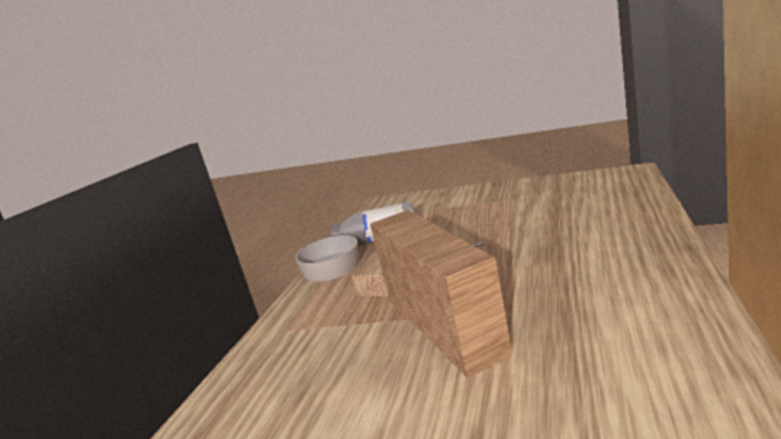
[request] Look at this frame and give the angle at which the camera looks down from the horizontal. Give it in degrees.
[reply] Roughly 20 degrees.
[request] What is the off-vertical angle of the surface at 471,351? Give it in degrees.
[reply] Roughly 1 degree.
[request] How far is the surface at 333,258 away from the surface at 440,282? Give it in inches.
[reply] Roughly 14.5 inches.
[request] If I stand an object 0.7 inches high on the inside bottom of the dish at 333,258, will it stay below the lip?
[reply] Yes.
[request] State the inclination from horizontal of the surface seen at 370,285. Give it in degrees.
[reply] Roughly 90 degrees.
